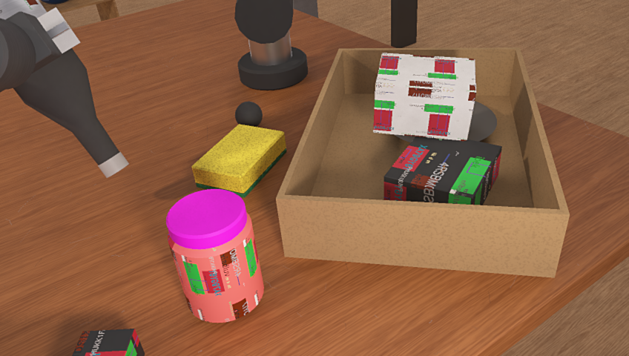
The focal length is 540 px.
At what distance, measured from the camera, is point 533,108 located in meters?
0.612

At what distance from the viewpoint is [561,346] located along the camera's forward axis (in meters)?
1.147

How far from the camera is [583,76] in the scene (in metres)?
2.197

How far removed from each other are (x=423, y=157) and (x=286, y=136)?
0.227 m

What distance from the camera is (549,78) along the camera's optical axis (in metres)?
2.200

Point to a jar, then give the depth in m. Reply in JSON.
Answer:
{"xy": [215, 254], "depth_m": 0.435}

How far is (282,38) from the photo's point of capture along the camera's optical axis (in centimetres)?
86.6

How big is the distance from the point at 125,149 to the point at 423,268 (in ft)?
1.526

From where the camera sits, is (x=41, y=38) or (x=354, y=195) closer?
(x=41, y=38)

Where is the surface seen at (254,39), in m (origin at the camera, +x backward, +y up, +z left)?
(-0.843, 0.218, 0.094)

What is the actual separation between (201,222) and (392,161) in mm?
309

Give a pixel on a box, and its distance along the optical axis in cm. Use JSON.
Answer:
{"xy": [424, 96], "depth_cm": 59.5}

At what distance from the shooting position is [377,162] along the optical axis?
678mm

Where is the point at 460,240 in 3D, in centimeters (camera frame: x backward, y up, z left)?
(-49.5, -5.8, -13.5)

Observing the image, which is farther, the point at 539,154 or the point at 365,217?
the point at 539,154

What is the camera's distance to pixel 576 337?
3.819ft

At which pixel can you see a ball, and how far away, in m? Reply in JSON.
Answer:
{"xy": [248, 114], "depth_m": 0.756}

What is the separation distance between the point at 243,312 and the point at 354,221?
131mm

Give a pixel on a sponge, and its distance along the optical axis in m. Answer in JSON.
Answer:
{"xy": [239, 159], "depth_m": 0.654}

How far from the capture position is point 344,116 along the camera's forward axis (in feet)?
2.572

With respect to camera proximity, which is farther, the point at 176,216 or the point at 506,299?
the point at 506,299
